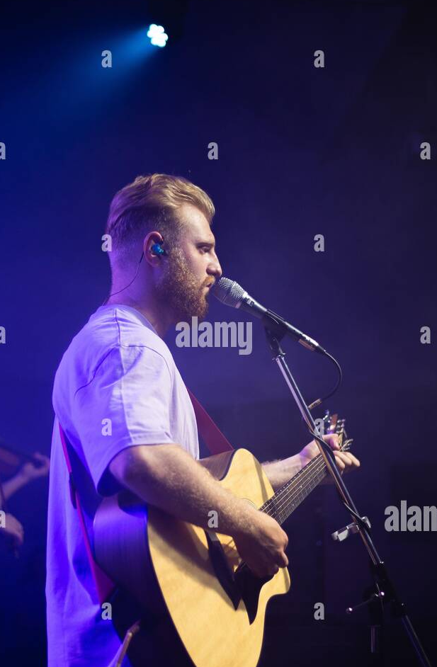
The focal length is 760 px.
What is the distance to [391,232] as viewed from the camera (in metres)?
3.87

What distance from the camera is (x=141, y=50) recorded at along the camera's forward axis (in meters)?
3.76

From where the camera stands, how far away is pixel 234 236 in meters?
3.83

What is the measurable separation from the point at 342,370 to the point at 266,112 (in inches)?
53.8

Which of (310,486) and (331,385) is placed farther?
(331,385)

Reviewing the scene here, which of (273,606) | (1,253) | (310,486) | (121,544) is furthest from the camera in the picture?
(1,253)

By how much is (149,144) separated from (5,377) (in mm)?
1342

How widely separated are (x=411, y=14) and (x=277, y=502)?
2.86 m

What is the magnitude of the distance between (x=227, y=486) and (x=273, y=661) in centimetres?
129

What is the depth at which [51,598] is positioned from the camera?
1.88 metres

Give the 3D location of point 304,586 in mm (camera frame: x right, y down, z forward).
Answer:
(367, 1083, 3199)

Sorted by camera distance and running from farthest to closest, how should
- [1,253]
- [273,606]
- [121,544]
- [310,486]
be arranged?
[1,253] > [273,606] > [310,486] > [121,544]

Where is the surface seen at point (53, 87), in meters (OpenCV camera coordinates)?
(-0.80, -1.19, 3.74)

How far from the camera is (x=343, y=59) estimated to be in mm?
3973

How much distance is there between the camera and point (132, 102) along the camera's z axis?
3.78m

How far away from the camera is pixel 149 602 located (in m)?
1.68

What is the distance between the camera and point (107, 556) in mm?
1728

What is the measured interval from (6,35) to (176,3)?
88 centimetres

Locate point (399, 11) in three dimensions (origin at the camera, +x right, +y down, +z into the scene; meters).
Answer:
(0.93, -1.65, 3.99)

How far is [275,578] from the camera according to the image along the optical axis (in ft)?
7.28

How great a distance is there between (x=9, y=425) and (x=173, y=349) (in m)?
0.88

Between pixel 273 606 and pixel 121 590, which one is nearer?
pixel 121 590

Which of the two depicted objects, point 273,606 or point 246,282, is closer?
point 273,606
